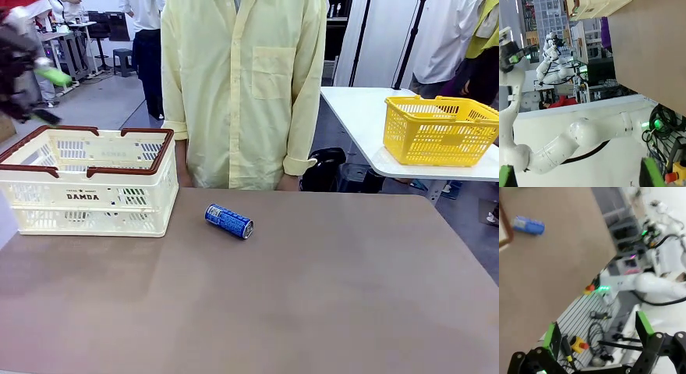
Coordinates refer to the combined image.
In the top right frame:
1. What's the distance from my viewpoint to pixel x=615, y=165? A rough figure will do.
Around 2.2 m
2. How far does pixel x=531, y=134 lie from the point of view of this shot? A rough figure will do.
Around 2.0 m
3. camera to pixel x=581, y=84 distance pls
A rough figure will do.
Around 3.2 m
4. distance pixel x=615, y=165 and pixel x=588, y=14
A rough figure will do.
Around 1.6 m
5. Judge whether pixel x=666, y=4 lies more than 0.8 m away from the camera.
No
